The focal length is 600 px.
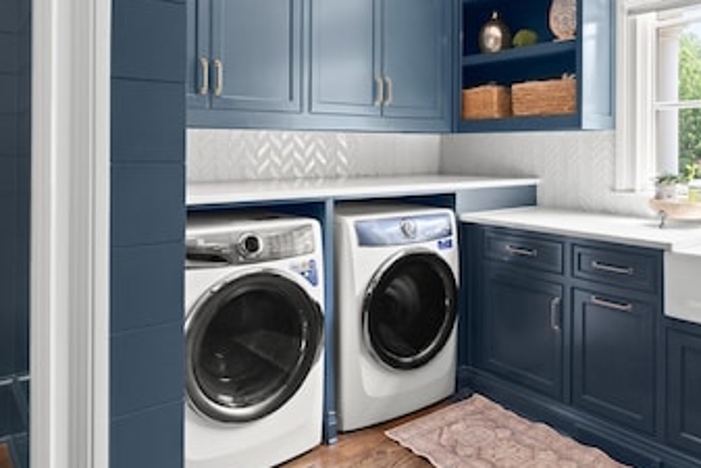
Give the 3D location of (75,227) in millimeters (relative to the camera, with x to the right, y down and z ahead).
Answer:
(-587, -23, 1347)

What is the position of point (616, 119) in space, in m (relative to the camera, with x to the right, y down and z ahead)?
(1.31, -0.57, 2.80)

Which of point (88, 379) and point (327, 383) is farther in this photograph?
point (327, 383)

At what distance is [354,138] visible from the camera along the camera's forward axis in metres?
3.36

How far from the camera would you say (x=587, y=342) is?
2.43 meters

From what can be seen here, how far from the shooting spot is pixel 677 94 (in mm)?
2689

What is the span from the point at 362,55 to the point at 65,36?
187 centimetres

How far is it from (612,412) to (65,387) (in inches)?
76.3

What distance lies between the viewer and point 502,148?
3.41 m

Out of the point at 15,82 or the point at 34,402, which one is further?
the point at 15,82

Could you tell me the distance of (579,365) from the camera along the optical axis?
248cm

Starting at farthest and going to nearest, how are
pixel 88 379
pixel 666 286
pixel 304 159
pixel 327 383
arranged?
pixel 304 159 → pixel 327 383 → pixel 666 286 → pixel 88 379

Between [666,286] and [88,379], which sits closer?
[88,379]

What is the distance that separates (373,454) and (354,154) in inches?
62.7

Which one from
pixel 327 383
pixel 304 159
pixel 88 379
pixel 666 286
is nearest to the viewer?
pixel 88 379

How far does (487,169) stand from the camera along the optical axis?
351cm

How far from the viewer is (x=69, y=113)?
132cm

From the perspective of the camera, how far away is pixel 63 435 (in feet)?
4.67

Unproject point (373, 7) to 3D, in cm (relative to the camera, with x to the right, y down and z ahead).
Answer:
(12, -117, 295)

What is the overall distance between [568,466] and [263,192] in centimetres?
155

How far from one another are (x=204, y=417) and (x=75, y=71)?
4.28ft

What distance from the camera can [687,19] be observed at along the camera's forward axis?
258cm

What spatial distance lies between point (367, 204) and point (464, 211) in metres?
0.47
